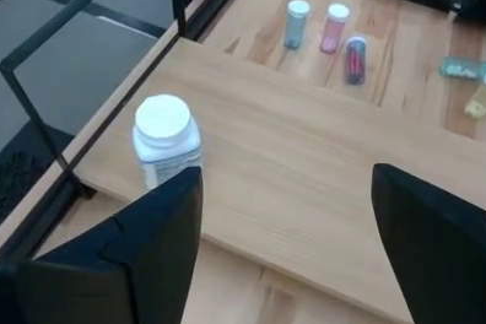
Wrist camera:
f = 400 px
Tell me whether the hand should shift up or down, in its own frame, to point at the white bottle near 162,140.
Down
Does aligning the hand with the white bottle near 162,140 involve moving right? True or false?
False
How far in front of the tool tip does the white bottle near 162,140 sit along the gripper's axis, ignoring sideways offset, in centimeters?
About 16.0 centimeters
